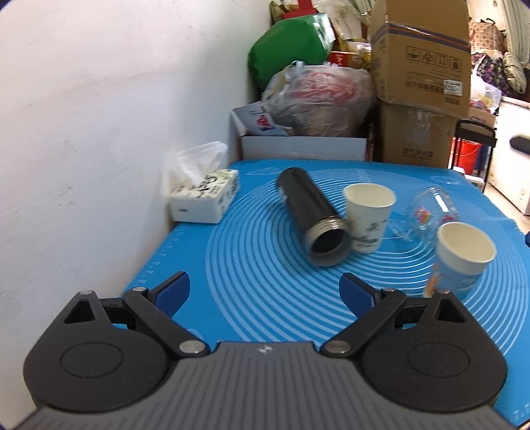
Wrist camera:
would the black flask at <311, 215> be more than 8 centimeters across No.
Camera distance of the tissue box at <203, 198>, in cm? 39.2 centimeters.
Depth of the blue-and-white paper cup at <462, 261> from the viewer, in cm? 17.0 centimeters.
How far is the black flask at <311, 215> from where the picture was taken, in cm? 30.3 centimeters.
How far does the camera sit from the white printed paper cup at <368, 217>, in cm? 28.7 centimeters.
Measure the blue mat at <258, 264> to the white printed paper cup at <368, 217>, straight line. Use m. 0.152 meters.
